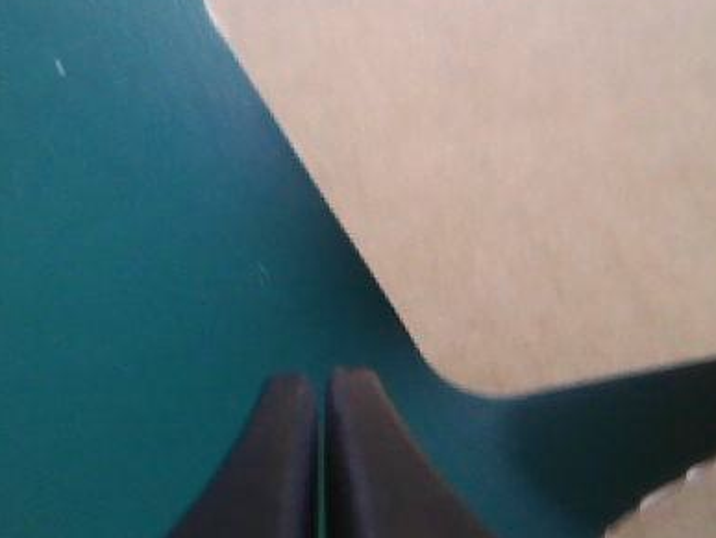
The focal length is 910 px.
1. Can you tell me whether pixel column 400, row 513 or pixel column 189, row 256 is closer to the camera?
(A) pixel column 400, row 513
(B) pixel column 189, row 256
A
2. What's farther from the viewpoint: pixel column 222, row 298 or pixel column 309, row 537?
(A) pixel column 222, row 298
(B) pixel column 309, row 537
A
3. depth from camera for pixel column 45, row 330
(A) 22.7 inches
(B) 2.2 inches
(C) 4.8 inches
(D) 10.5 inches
D
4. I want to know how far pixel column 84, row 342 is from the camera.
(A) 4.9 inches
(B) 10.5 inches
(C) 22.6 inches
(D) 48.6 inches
B
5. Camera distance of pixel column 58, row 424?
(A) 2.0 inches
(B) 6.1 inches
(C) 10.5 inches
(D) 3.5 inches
C
